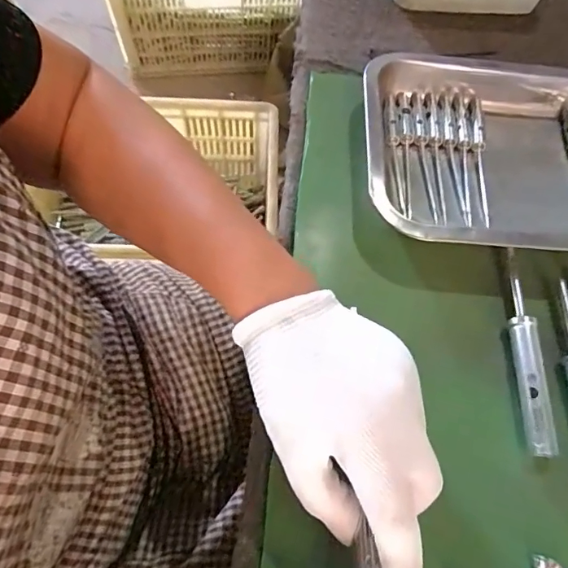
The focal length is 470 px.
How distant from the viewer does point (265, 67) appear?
1149 millimetres

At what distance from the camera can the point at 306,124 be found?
0.403 metres

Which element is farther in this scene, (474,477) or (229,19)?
(229,19)

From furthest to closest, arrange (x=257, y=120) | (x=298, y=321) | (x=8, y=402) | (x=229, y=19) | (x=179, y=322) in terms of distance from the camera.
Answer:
1. (x=229, y=19)
2. (x=257, y=120)
3. (x=179, y=322)
4. (x=298, y=321)
5. (x=8, y=402)

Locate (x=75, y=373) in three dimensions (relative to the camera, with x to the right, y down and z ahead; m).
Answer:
(-0.105, 0.045, 0.240)

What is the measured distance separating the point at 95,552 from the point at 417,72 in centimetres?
45.9

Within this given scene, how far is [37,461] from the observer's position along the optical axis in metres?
0.208

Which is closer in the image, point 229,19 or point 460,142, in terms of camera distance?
point 460,142

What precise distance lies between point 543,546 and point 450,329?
0.450ft

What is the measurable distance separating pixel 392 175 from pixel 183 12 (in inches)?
34.04

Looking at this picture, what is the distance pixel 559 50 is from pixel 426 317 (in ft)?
1.222

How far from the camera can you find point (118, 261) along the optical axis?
495 millimetres

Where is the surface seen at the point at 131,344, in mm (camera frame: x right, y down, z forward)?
(-137, 54, 426)

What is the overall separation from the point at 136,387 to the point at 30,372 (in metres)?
0.208

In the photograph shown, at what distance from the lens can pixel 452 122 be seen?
0.388 m

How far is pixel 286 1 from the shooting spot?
3.424 feet

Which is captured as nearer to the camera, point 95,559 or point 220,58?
point 95,559

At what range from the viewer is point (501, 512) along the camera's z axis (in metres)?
0.275

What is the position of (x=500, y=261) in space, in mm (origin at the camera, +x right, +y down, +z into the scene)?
(159, -17, 336)

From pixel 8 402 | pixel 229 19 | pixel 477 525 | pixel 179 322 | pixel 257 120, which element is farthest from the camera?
pixel 229 19

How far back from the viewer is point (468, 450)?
291mm

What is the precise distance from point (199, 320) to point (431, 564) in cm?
28.4

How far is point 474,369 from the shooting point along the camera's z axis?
312 millimetres
